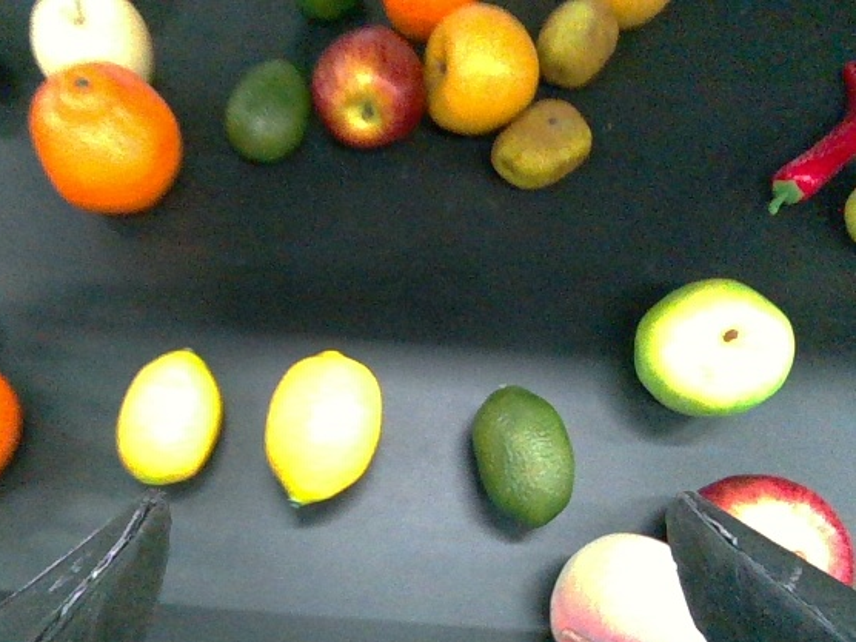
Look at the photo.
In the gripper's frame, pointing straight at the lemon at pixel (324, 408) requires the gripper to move down.
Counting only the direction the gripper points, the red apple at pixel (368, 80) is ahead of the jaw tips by 37.0 cm.
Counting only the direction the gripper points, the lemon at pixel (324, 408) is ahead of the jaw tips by 19.0 cm.
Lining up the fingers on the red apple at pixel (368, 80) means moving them 0.6 cm to the left and 3.7 cm up.
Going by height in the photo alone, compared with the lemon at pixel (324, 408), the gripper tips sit lower.
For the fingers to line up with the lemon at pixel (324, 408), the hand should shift 2.9 cm to the left.
